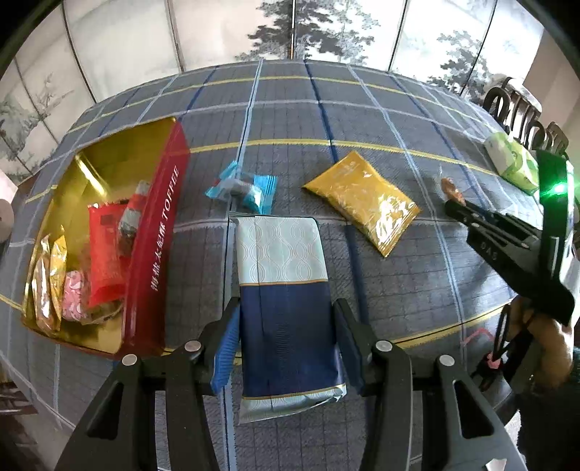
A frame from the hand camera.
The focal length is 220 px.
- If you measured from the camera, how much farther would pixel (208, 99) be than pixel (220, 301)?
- Roughly 0.13 meters.
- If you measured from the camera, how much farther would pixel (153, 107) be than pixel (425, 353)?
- Roughly 0.16 meters.
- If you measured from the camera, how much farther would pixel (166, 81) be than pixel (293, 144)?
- Roughly 0.12 meters.
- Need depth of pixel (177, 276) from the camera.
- Roughly 0.16 meters.
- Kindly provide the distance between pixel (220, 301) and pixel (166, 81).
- Roughly 0.53 meters.
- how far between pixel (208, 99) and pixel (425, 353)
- Roughly 0.43 meters.
